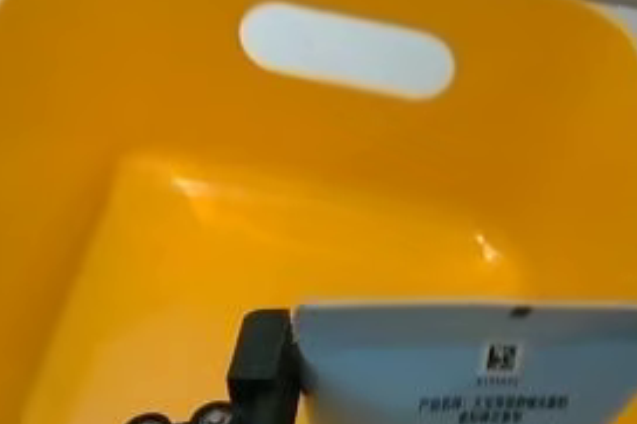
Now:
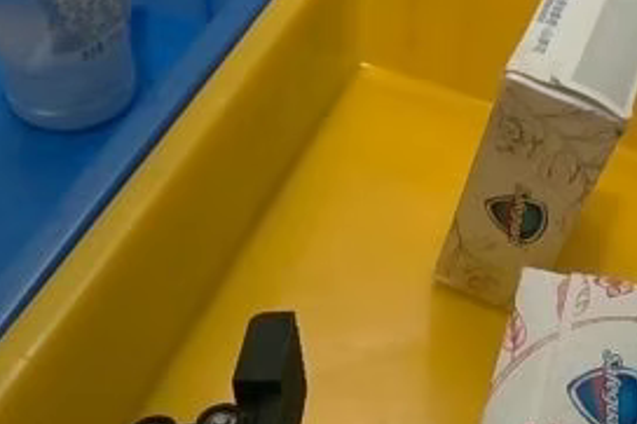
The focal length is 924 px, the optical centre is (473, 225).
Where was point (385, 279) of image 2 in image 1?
out of view
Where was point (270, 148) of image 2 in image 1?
out of view
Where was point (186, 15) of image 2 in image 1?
out of view
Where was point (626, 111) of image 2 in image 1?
out of view
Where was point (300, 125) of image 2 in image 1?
out of view
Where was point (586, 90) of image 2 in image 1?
out of view
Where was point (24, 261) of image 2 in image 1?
out of view
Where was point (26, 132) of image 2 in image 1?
out of view
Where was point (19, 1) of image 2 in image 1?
out of view
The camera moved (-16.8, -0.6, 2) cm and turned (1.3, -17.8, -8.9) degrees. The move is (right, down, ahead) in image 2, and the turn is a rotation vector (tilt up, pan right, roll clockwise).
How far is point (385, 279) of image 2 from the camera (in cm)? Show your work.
Match in image 1: out of view, so can't triangulate
Depth by eye ≈ 32.3 cm
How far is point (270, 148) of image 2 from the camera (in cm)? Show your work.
Match in image 1: out of view, so can't triangulate
Depth by eye ≈ 32.0 cm
